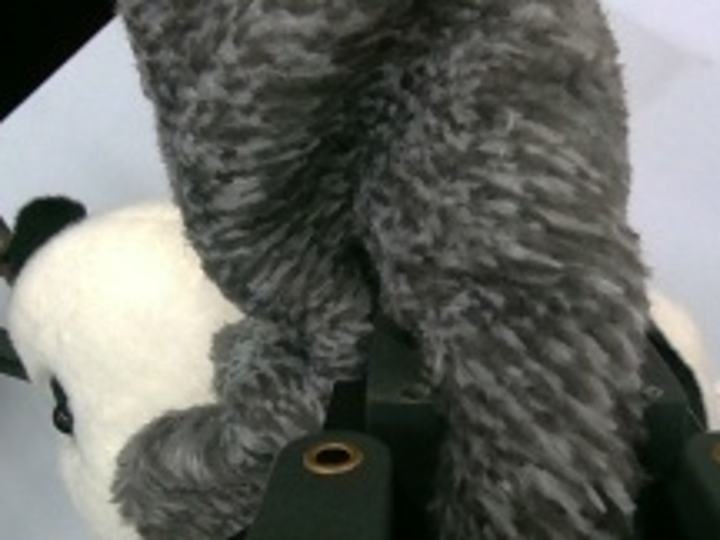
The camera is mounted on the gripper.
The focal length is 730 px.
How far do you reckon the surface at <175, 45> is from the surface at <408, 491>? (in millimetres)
58
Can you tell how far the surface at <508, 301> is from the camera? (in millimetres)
77
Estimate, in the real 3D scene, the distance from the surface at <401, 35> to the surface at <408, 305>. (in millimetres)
31
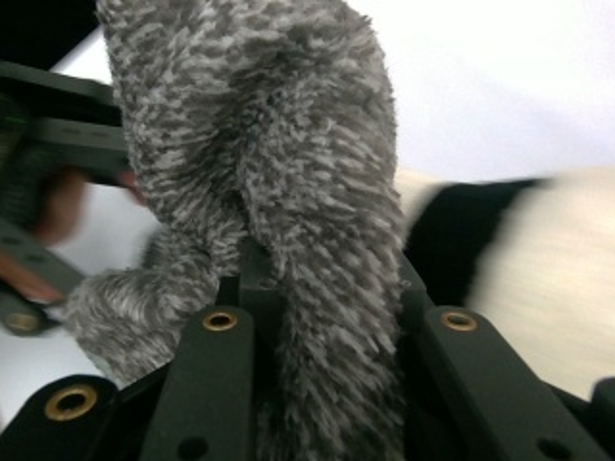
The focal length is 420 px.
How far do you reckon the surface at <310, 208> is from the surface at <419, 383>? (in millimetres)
36
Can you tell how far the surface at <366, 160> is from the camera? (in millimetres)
77
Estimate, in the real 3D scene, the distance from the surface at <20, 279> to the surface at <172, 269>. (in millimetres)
76
